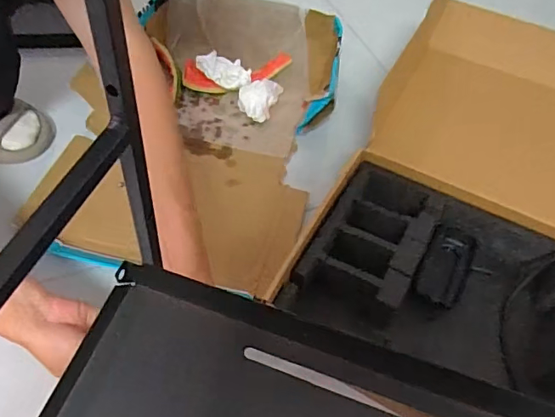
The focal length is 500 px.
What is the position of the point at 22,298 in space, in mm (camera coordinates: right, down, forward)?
(-236, 83, 452)

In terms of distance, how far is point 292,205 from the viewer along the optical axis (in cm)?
67.7

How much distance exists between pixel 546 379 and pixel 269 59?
61.9 centimetres

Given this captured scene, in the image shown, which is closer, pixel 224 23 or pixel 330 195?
pixel 330 195

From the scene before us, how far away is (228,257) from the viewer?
61.9 centimetres

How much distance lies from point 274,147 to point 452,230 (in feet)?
0.935

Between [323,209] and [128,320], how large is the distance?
13.83 inches

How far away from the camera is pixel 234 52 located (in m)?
0.867

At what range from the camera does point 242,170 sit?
0.708m

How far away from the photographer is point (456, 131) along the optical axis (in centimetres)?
71.2

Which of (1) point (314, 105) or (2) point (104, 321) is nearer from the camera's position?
(2) point (104, 321)

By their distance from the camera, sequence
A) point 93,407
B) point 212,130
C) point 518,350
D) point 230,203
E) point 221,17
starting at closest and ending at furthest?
point 93,407, point 518,350, point 230,203, point 212,130, point 221,17

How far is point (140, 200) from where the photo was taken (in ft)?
0.890

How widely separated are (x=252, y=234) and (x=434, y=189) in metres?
0.235

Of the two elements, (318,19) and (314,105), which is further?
(318,19)

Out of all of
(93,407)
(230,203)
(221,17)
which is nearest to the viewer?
(93,407)

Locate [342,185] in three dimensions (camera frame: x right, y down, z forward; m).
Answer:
(0.080, -0.028, 0.617)

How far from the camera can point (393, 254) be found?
1.847 feet

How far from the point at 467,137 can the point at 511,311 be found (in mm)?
250

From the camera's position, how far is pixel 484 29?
0.787 m

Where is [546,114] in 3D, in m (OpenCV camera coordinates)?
(0.395, -0.138, 0.748)

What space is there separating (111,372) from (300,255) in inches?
12.24

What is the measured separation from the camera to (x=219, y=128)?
30.25 inches
